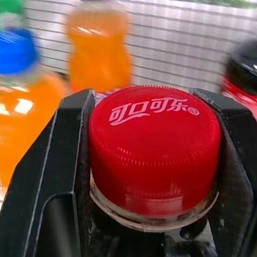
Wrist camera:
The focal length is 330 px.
Operator: Quick one: is the red cap at pixel (154, 137) under 1.4 centimetres wide? Answer yes or no.
Robot: No
Operator: Need depth of the red cap at pixel (154, 137) from the camera.
Robot: Around 7.1 centimetres.
